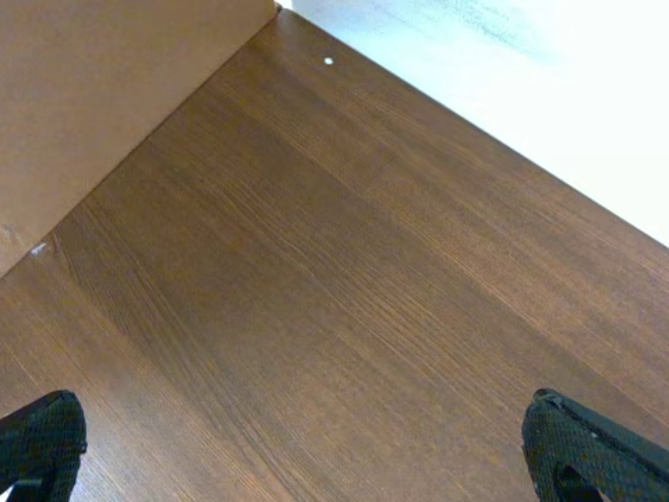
Q1. Not the pixel distance, the real one: how far is point (475, 311) from point (388, 370)? I need it in cm. Answer in a sentence.
A1. A straight line from point (475, 311) to point (388, 370) would be 10.5 centimetres long.

Q2. Straight-line distance, point (113, 407) to point (156, 233)? I need it in cm. Answer in a sentence.
A2. Point (156, 233) lies at a distance from point (113, 407) of about 18.9 centimetres.

Q3. How much distance separates the camera from point (113, 407)? I need it in cm. Answer in a sentence.
A3. The distance from the camera to point (113, 407) comes out to 44.2 centimetres.

Q4. Estimate the distance between the camera and point (388, 370). I need it in cm. Tell me briefly.
A4. Point (388, 370) lies at roughly 44.2 centimetres from the camera.

Q5. At what distance from the camera does point (475, 311) appear? I need it in cm. Answer in a sentence.
A5. Relative to the camera, point (475, 311) sits at a depth of 45.7 centimetres.

Q6. Depth to point (114, 321), please. I need it in cm. Answer in a sentence.
A6. From where the picture was taken, point (114, 321) is about 47.1 centimetres away.

Q7. What's the length of the vector from point (349, 412) to point (114, 321)? I need it in cm. Tell me briefly.
A7. The distance from point (349, 412) to point (114, 321) is 26.4 centimetres.

Q8. I need to know: is point (427, 403) over 20 centimetres from the camera? (Y/N)
A8. Y

